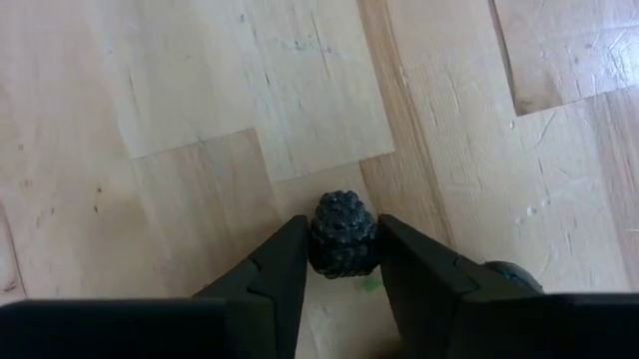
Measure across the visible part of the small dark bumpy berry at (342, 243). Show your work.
Actual size ≈ 2.6 cm
Edges: (337, 191), (346, 277)
Size in the image = √((346 − 337)² + (277 − 191)²) = 86 px
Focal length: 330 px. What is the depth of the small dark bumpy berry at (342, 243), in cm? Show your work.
Distance = focal length × actual size ÷ size in the image = 330 × 2.6 ÷ 86 = 10.0 cm
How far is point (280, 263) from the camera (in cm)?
7.1
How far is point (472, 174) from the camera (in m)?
0.11
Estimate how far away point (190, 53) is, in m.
0.10
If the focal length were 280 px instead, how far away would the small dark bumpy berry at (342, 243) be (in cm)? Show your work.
Distance = focal length × actual size ÷ size in the image = 280 × 2.6 ÷ 86 = 8.5 cm
